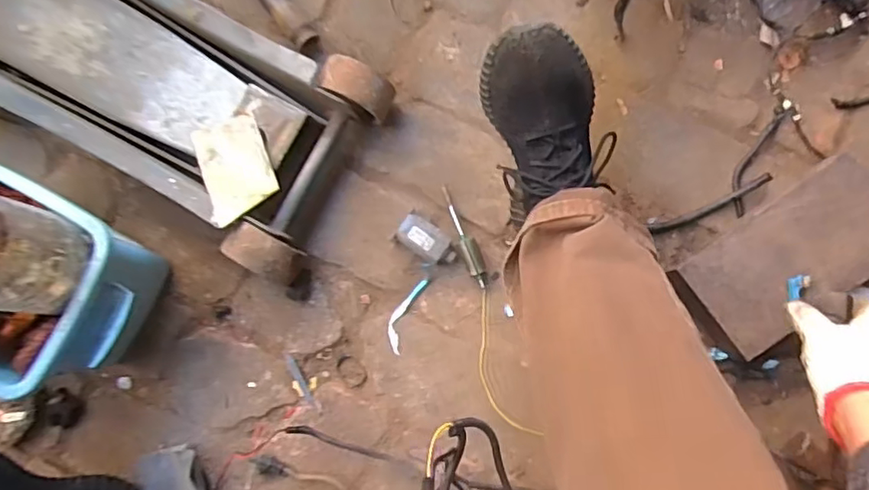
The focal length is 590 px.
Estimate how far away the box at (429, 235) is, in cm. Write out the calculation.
Edge pixels: (401, 222), (454, 259)
Physical size ≈ 7.5 cm
Size in pixels = √((454 - 401)² + (259 - 222)²) = 65 px
Distance from the camera = focal length · physical size / size in pixels = 590 · 7.5 / 65 = 68.1 cm
